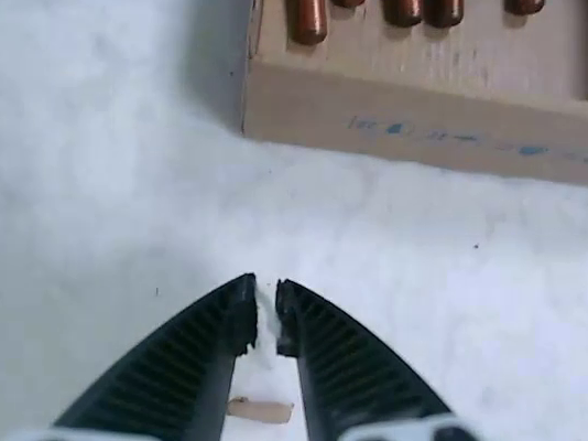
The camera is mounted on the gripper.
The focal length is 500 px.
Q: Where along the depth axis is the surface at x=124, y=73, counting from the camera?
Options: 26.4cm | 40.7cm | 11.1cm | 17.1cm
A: 17.1cm
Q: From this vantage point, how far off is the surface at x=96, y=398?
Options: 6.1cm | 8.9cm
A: 8.9cm
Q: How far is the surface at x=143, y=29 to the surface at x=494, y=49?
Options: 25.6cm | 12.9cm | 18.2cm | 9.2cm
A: 12.9cm
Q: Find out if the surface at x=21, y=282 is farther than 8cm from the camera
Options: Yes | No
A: Yes
